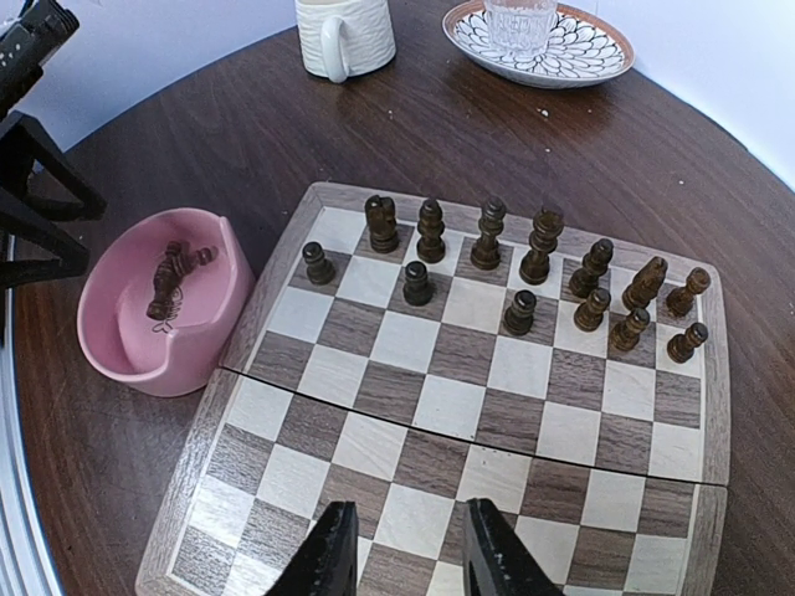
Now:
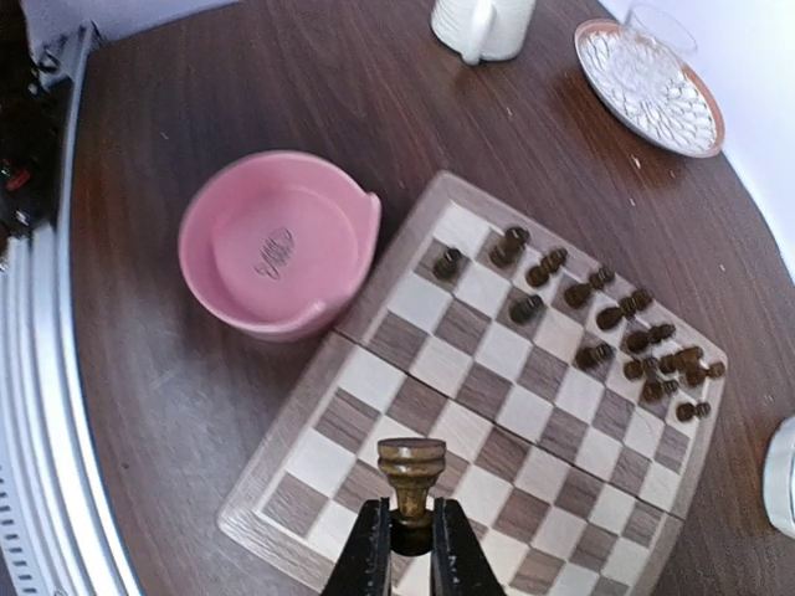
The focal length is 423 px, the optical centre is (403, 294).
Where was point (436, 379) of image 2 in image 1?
[329, 391]
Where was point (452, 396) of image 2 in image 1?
[351, 407]
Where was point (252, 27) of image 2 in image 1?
[147, 123]
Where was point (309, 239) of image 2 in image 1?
[197, 287]
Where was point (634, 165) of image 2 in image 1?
[541, 116]
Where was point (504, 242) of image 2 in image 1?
[371, 222]
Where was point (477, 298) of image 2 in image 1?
[363, 292]
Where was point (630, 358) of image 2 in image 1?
[577, 304]
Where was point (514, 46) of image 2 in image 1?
[384, 53]
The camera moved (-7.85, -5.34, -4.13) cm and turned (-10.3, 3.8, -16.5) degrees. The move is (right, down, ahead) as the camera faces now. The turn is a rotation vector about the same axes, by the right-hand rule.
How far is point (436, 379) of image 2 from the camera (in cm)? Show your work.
Same point in image 1: (329, 391)
Lens distortion: small
Corrected for the turn = (329, 391) rotated by (10.3, -3.8, 16.5) degrees = (288, 287)
Shift in x = 288 − 436 = -148 px
Pixels from centre = 288 − 403 = -115 px
Depth = (focal length × move right − pixels from centre × move ahead) ÷ shift = (423 × (-7.85) − (-115) × (-4.13)) ÷ (-148) = (-3320.55 − 474.95) ÷ (-148) = -3795.5 ÷ (-148) = 25.6 cm
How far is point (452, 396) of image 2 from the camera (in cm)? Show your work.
Same point in image 1: (351, 407)
Lens distortion: small
Corrected for the turn = (351, 407) rotated by (10.3, -3.8, 16.5) degrees = (306, 307)
Shift in x = 306 − 452 = -146 px
Pixels from centre = 306 − 403 = -97 px
Depth = (focal length × move right − pixels from centre × move ahead) ÷ shift = (423 × (-7.85) − (-97) × (-4.13)) ÷ (-146) = (-3320.55 − 400.61) ÷ (-146) = -3721.16 ÷ (-146) = 25.5 cm
